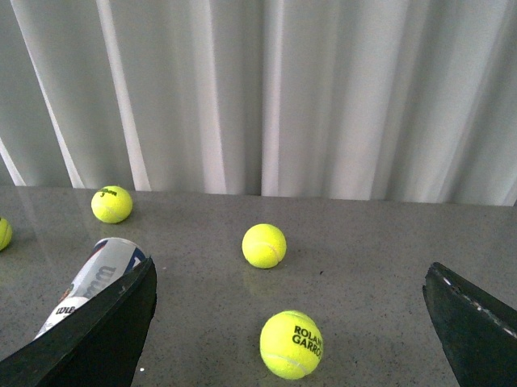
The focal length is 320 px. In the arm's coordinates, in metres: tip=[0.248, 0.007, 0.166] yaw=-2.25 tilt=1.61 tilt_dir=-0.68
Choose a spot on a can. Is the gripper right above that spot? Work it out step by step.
Can: at (93, 278)
Where the gripper would land: below the image
Offset right in the image ≈ -0.203 m
Offset up in the image ≈ 0.202 m
Image right, in the arm's axes = (cos(yaw), sin(yaw)) = (cos(-2.25), sin(-2.25)) = (-0.628, -0.778)
Image up, in the arm's axes = (-sin(yaw), cos(yaw)) = (0.778, -0.628)
Move = offset right × image right + offset up × image up = -0.203 × (-0.628, -0.778) + 0.202 × (0.778, -0.628) = (0.285, 0.031) m
New position = tip + move = (0.248, 0.007) + (0.285, 0.031) = (0.533, 0.038) m
Length of the move = √(0.285² + 0.031²) = 0.287 m
Lined up (within 0.02 m)? 0.287 ≥ 0.02, so no
